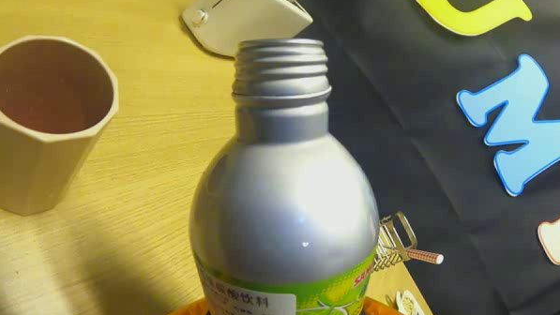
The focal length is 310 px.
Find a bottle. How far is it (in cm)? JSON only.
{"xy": [285, 212], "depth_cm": 7.7}
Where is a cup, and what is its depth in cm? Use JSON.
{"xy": [39, 113], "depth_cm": 18.2}
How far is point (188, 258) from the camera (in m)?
0.280
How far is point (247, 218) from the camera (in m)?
0.078
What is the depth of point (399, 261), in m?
0.431
